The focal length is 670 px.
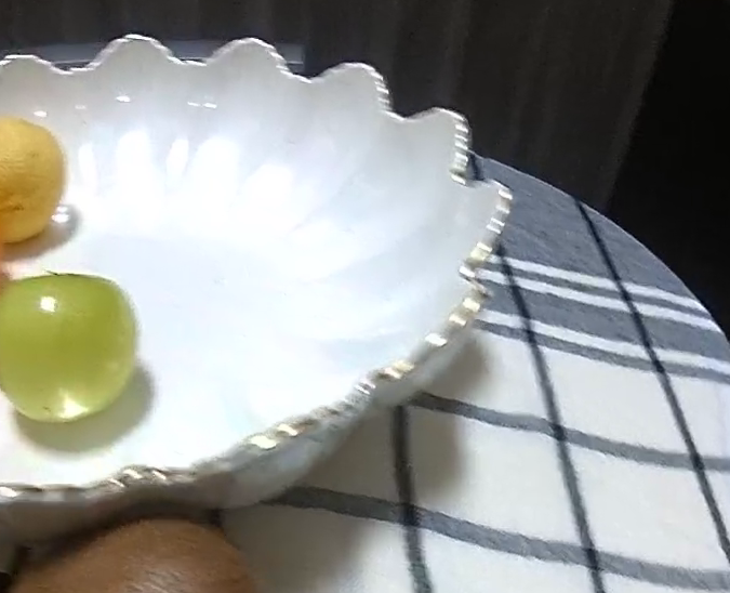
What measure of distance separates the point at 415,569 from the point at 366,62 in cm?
66.9

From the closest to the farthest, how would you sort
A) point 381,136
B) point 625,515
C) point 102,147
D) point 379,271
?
1. point 625,515
2. point 379,271
3. point 381,136
4. point 102,147

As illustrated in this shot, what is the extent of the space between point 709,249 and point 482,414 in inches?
19.37

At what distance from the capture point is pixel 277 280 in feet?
0.900

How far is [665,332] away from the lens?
0.302 metres

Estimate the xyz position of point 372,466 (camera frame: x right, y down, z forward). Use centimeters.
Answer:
(0.3, 5.4, 21.0)

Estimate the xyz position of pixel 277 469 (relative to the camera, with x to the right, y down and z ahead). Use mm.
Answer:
(-19, 37, 141)

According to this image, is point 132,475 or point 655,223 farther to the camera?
point 655,223

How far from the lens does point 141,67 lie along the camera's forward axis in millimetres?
319

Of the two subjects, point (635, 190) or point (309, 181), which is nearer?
point (309, 181)

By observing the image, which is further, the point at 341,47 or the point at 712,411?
the point at 341,47

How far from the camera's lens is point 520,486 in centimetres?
21.3

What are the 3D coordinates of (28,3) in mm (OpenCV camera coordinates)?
(-361, -366, 656)

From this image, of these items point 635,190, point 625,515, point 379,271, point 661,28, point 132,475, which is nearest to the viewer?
point 132,475

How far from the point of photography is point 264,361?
9.07 inches

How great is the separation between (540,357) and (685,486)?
0.078 metres

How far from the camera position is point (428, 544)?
0.189m

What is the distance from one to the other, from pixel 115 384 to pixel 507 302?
17.6 centimetres

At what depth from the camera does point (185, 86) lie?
0.321m

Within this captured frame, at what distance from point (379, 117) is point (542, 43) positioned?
54.2cm

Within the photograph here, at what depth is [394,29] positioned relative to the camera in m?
0.725

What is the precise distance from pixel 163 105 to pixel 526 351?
0.685 feet

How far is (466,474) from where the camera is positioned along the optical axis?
21.4cm
